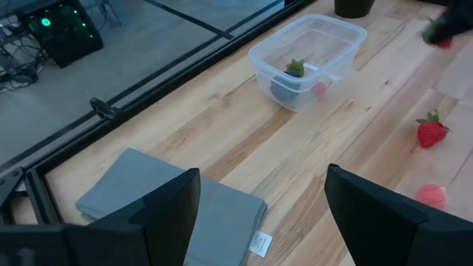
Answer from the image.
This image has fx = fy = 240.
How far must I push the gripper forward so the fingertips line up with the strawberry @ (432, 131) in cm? 20.6 centimeters
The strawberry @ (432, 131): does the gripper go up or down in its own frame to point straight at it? down
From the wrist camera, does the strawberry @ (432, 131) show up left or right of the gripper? right
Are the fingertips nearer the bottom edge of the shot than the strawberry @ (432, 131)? yes
